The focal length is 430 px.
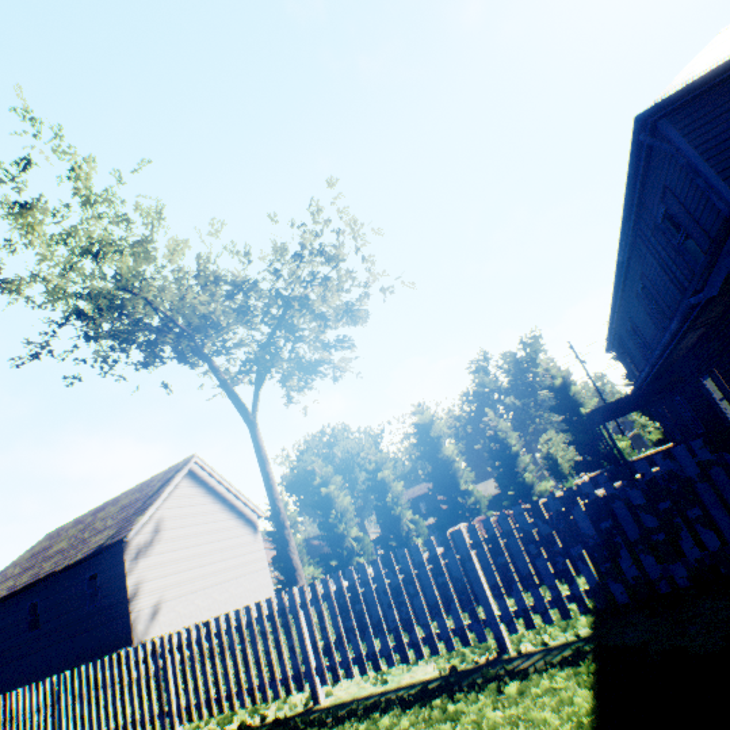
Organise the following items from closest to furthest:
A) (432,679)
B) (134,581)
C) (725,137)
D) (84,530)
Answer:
(432,679)
(725,137)
(134,581)
(84,530)

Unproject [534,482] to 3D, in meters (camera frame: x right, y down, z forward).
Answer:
(12.44, 8.57, 31.97)

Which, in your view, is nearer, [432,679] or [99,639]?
[432,679]

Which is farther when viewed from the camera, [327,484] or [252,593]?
[327,484]

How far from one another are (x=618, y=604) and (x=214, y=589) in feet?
85.0

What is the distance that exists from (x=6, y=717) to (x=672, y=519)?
11.9 meters

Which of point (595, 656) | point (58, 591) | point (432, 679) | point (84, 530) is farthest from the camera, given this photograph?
point (84, 530)

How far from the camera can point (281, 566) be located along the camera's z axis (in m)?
39.2

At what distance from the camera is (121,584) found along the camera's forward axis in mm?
22075

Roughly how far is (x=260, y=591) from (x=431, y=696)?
91.0 ft

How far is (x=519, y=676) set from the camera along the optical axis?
4.10 meters

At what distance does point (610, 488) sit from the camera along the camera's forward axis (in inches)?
191

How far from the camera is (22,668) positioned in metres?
24.2

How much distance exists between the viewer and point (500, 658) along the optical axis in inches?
194

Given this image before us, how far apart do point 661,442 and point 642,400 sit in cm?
1226

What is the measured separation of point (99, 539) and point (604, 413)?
87.7 feet

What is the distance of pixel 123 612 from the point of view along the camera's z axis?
70.9 ft

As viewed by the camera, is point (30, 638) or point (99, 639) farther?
point (30, 638)

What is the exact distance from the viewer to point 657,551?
260 inches

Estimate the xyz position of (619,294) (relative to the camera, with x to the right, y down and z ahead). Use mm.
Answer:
(10136, -2829, 16947)

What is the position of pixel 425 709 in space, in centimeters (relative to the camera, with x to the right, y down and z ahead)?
(57, 318, 416)

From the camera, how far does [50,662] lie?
2324 centimetres

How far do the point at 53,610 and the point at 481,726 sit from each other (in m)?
28.8
